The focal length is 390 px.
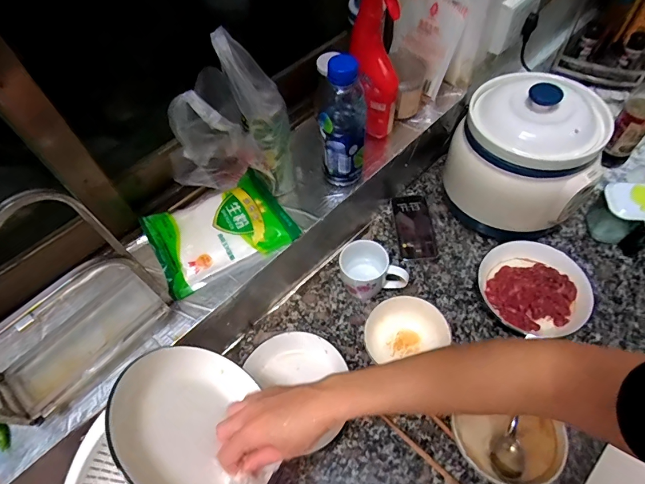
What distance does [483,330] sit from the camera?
2.050 ft

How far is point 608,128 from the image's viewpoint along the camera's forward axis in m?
0.595

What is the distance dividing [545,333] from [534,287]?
7.5 cm

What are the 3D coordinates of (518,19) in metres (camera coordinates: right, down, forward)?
(0.333, -0.377, 0.658)

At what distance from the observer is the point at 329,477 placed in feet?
1.758

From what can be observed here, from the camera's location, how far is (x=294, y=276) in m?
0.714

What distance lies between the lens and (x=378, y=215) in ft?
2.517

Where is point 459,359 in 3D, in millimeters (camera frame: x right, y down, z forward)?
(125, 107, 355)

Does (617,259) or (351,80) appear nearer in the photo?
(351,80)

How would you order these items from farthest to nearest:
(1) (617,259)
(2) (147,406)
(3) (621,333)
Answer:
1. (1) (617,259)
2. (3) (621,333)
3. (2) (147,406)

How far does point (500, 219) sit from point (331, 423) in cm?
48.0

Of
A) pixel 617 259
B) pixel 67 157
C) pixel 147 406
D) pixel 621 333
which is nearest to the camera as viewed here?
pixel 147 406

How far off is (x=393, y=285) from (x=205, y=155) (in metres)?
0.363

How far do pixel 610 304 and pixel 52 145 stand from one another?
826 mm

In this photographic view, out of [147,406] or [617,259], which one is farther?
[617,259]

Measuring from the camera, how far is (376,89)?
0.624 metres

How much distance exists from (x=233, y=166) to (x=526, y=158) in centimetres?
45.0

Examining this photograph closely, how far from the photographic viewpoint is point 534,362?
1.079 ft

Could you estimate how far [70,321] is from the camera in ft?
1.748

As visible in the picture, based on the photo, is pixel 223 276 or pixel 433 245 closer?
pixel 223 276

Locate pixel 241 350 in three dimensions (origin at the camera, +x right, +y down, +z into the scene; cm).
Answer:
(-13.6, 18.0, 64.6)

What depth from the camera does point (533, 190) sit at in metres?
0.605

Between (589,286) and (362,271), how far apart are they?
0.372 m
